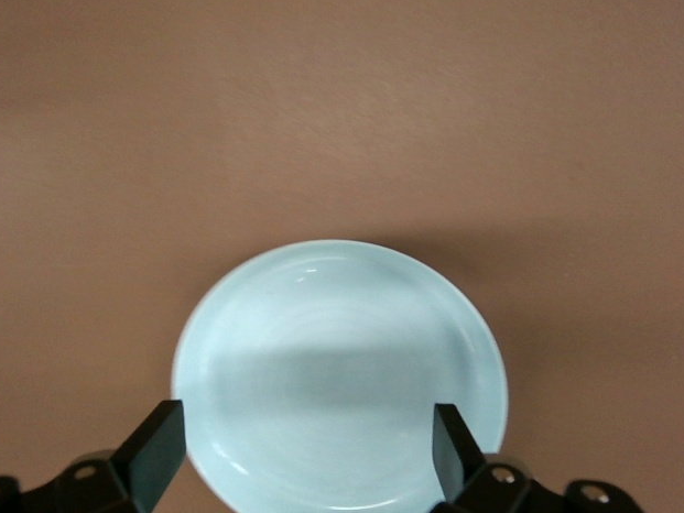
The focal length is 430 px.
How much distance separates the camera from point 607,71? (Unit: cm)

Its depth is about 21.3cm.

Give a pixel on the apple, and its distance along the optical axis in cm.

I can't find the apple in this picture.

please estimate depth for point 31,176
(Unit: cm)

Around 24.6cm.

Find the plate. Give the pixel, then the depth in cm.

338,373, 24.5cm

